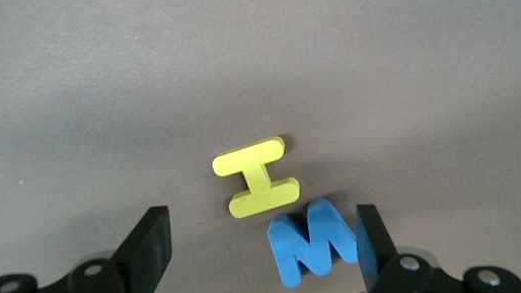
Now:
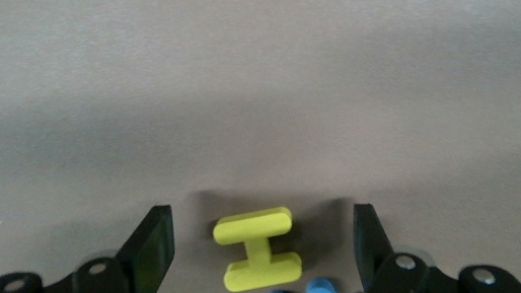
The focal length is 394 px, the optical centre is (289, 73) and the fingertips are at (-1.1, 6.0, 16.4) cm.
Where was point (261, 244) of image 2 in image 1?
[258, 171]
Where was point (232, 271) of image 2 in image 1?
[235, 199]
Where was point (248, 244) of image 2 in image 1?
[247, 172]
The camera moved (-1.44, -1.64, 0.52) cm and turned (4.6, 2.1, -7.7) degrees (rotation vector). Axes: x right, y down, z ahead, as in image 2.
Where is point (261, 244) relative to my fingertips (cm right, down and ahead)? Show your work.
In image 1: (258, 171)
Lens distortion: small
Corrected for the turn = (258, 171) rotated by (-4.6, -2.1, 7.7) degrees = (227, 200)
Disparity in y = 200 - 244 = -44 px
Pixels from centre = 200 - 73 = 127 px
Depth = (focal length * move down - pixels from centre * move ahead) / disparity = (394 * (-1.64) - 127 * 0.52) / (-44) = (-646.16 - 66.04) / (-44) = -712.2 / (-44) = 16.2 cm
Right of the camera = (x - centre x) * depth / focal length = (261 - 289) * 16.2 / 394 = -1.2 cm
Down from the camera = (y - centre y) * depth / focal length = (244 - 73) * 16.2 / 394 = 7.0 cm
From the fingertips = (right, down, depth) - fingertips = (-1.2, 7.0, 16.2) - (-1.1, 6.0, 16.4) = (-0.1, 1.0, -0.2) cm
If I closed now, would that point be between the fingertips? maybe
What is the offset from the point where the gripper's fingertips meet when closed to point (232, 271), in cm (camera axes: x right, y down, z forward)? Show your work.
In image 1: (235, 199)
Lens distortion: small
Corrected for the turn = (235, 199) rotated by (-4.6, -2.1, 7.7) degrees = (199, 226)
Disparity in y = 226 - 271 = -45 px
Pixels from centre = 226 - 73 = 153 px
Depth = (focal length * move down - pixels from centre * move ahead) / disparity = (394 * (-1.64) - 153 * 0.52) / (-45) = (-646.16 - 79.56) / (-45) = -725.72 / (-45) = 16.1 cm
Right of the camera = (x - centre x) * depth / focal length = (232 - 289) * 16.1 / 394 = -2.3 cm
Down from the camera = (y - centre y) * depth / focal length = (271 - 73) * 16.1 / 394 = 8.1 cm
From the fingertips = (right, down, depth) - fingertips = (-2.3, 8.1, 16.1) - (-1.1, 6.0, 16.4) = (-1.2, 2.1, -0.3) cm
If I closed now, would that point be between the fingertips? no
